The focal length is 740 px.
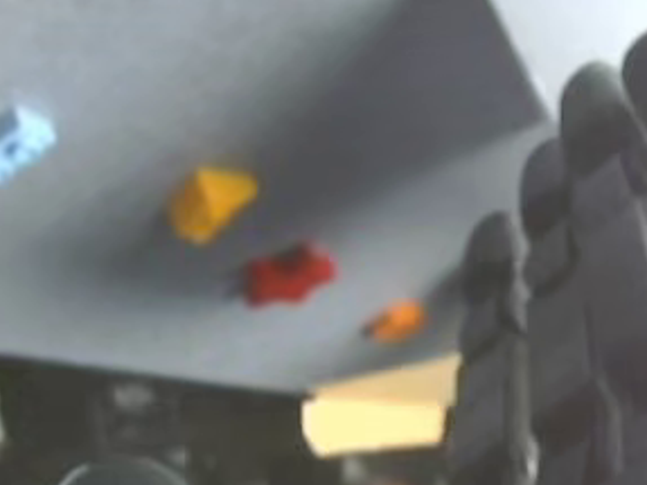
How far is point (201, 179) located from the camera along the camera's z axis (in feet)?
1.306

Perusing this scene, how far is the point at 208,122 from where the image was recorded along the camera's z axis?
14.55 inches

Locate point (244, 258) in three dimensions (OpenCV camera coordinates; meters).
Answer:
(-0.047, 0.011, 0.498)

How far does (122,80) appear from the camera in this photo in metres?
0.331

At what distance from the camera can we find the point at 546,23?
27.7 cm

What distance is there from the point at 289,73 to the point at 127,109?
0.221 ft

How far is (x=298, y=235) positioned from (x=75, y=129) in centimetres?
17.0

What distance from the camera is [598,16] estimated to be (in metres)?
0.268

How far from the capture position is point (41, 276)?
0.443 m

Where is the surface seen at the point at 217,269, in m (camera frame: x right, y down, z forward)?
(-0.063, 0.018, 0.499)

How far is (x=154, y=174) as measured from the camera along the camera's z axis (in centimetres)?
39.2

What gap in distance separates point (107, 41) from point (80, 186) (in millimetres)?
91

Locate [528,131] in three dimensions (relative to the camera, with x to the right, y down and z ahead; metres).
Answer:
(0.125, -0.070, 0.462)

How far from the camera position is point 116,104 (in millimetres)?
343

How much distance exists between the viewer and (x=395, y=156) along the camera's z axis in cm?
44.2

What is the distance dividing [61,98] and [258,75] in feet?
0.246

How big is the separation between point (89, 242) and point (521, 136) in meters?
0.251
